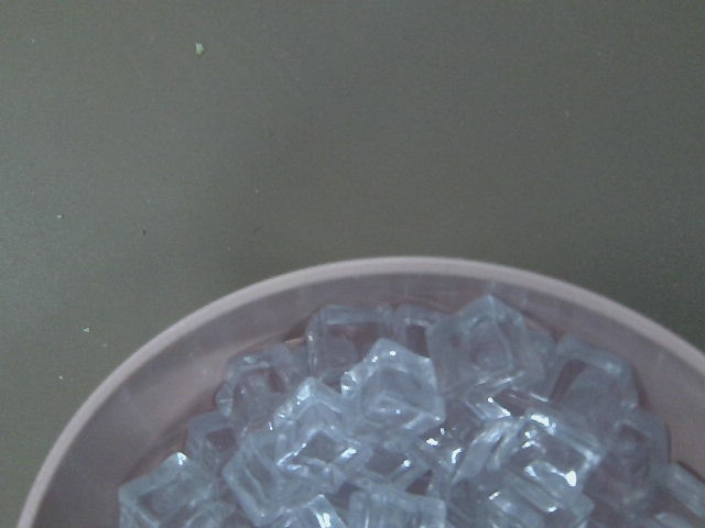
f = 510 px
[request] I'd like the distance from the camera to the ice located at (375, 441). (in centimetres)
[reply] It's about 15.4 cm away.
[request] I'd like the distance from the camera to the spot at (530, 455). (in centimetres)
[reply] It's about 15.2 cm away.
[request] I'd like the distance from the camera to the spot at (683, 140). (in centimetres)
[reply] It's about 19.4 cm away.
